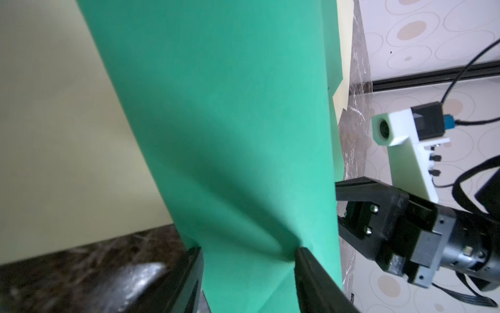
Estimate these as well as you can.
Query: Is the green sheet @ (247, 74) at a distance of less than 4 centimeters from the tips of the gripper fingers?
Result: no
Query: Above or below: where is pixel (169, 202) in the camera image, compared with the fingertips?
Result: above
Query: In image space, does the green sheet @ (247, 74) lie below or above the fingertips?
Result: above
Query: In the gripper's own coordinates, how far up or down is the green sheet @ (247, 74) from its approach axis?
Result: up 8.3 centimeters
